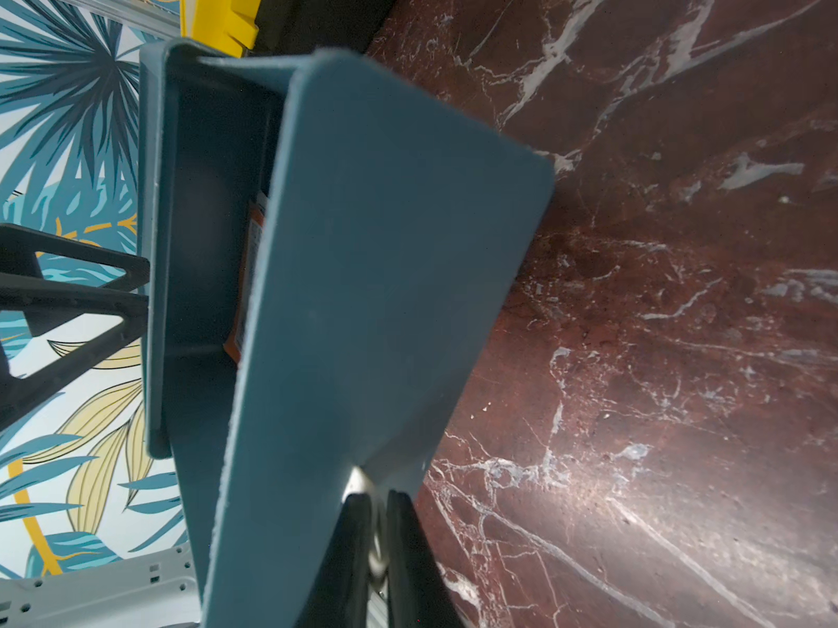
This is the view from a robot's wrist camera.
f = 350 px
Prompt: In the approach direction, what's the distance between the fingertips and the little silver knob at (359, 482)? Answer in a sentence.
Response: The fingertips would come level with the little silver knob at (359, 482) after a forward move of 0.5 centimeters.

